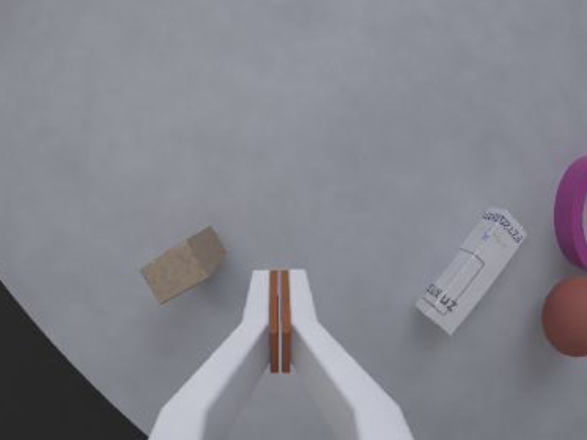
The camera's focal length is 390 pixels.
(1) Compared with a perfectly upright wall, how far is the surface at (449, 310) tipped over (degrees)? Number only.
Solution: 90
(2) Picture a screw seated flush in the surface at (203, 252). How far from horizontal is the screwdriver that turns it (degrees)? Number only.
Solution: 0
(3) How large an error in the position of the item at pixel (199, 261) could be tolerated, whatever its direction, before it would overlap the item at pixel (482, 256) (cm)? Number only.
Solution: 14.3
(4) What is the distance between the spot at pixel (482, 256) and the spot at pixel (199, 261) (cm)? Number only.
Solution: 18.9
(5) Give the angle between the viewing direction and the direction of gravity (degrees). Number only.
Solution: 6
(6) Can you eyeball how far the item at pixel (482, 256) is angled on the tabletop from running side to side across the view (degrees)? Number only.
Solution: 52
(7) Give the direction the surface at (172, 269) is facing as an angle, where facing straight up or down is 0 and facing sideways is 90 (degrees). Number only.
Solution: 0
